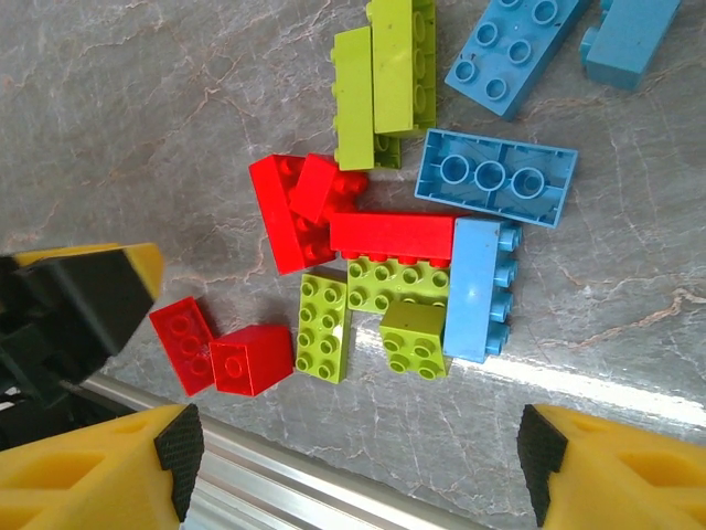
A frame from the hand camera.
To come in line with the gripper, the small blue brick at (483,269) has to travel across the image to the left.
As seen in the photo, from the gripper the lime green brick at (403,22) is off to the right.
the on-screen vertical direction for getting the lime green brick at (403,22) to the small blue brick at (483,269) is down
